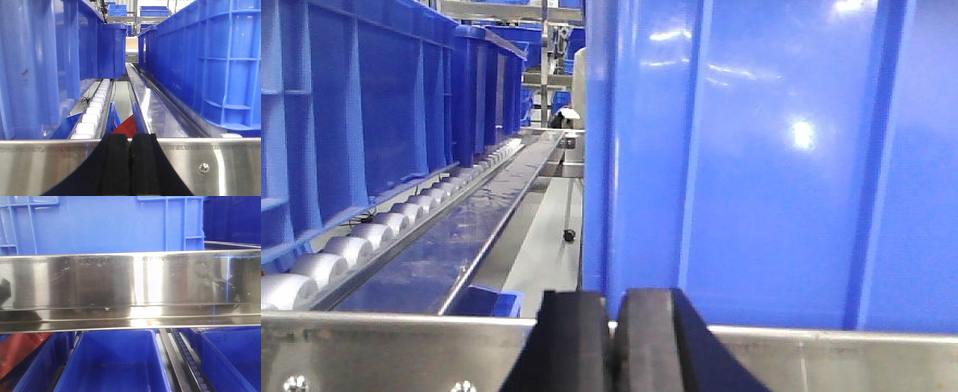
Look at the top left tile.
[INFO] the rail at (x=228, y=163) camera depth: 0.188 m
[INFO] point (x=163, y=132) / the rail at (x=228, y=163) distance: 0.073 m
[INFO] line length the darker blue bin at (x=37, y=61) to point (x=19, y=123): 0.065 m
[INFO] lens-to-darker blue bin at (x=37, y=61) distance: 0.207 m
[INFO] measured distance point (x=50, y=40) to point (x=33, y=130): 0.096 m
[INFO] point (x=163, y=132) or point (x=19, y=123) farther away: point (x=163, y=132)
